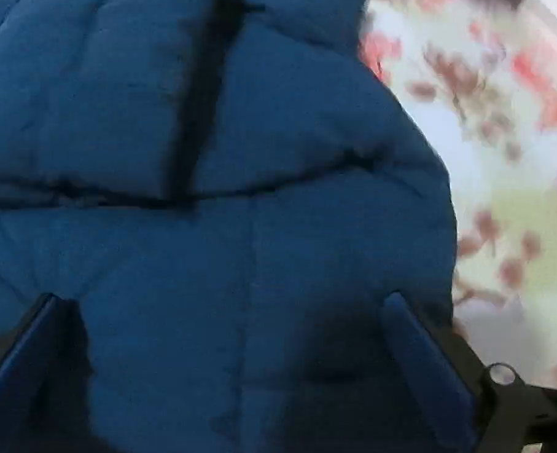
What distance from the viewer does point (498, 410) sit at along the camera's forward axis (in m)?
0.06

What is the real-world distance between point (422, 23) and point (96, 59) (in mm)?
275

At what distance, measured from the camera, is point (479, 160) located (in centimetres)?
19.1

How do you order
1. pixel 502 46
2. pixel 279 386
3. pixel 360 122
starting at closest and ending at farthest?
pixel 279 386
pixel 360 122
pixel 502 46

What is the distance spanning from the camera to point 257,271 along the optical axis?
11.4 centimetres

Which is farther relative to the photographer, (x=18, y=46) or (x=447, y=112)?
(x=447, y=112)

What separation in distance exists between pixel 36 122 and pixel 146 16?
5.7 centimetres

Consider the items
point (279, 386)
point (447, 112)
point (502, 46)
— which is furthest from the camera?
point (502, 46)

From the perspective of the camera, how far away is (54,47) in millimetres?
108

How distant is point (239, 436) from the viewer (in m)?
0.09

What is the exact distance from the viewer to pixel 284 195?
0.13 meters

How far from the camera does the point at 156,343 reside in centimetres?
10.0

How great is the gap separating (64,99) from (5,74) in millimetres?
31

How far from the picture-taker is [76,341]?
9.7cm

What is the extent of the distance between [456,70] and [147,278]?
0.25 meters

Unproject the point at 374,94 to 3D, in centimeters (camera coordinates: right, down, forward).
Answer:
(3.9, -5.1, 14.0)

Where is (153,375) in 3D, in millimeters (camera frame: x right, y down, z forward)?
(-33, 42, 96)

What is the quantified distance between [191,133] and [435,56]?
0.21 metres

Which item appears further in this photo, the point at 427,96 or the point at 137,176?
the point at 427,96

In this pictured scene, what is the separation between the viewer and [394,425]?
9.8cm

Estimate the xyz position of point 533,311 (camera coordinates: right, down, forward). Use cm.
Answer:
(12.2, 4.2, 14.6)

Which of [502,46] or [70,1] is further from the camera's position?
[502,46]

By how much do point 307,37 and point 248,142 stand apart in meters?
0.07
